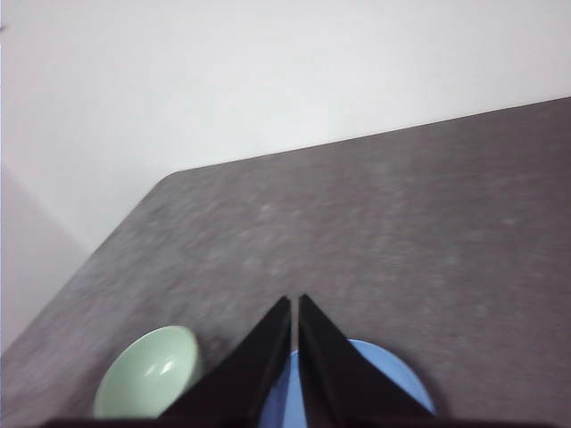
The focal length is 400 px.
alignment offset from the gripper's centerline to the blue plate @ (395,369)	100 mm to the right, 213 mm down.
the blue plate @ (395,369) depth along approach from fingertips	207 mm.
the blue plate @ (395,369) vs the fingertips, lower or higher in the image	Lower.
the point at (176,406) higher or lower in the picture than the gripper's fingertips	Lower.
